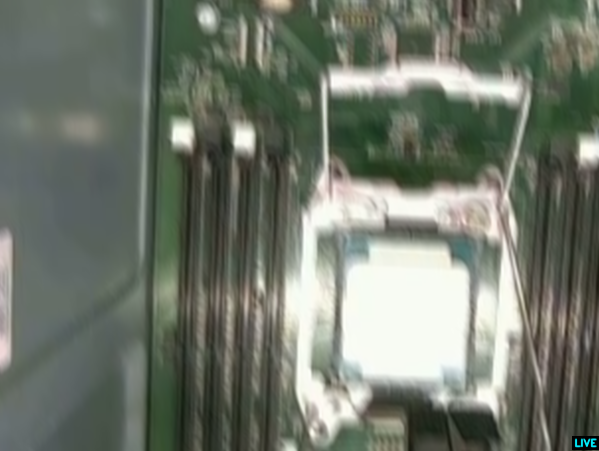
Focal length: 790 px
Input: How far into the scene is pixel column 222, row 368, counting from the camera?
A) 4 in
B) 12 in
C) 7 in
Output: B
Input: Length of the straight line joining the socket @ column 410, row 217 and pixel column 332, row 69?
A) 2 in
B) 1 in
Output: A
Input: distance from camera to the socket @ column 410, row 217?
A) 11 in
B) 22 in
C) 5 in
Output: A
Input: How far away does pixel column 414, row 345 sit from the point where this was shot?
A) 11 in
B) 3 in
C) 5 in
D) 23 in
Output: A
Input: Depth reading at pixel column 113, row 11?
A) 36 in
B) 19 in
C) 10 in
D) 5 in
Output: C
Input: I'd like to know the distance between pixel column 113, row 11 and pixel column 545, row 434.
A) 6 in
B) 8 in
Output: B
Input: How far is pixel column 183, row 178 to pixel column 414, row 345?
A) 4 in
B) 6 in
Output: A
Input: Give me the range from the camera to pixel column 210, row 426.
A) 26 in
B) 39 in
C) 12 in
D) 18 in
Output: C
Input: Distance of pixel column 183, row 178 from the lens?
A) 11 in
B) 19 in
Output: A
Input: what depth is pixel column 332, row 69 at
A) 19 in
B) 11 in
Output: B
